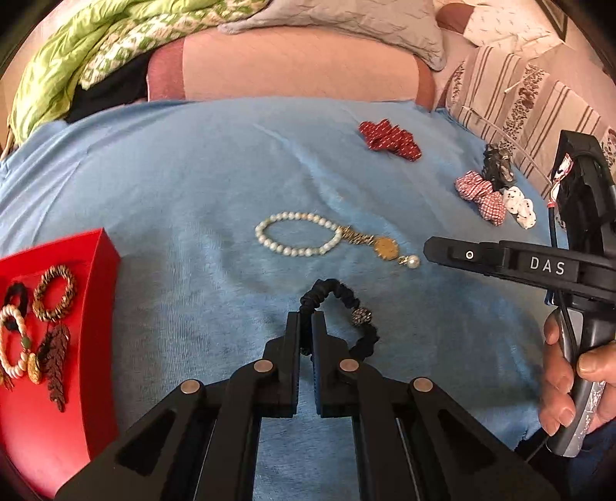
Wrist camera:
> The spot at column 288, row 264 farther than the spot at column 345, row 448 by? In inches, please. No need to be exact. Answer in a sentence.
That's about 3 inches.
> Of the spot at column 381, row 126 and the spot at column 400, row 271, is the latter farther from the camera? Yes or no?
no
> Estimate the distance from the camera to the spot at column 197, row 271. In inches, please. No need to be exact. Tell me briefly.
6 inches or so.
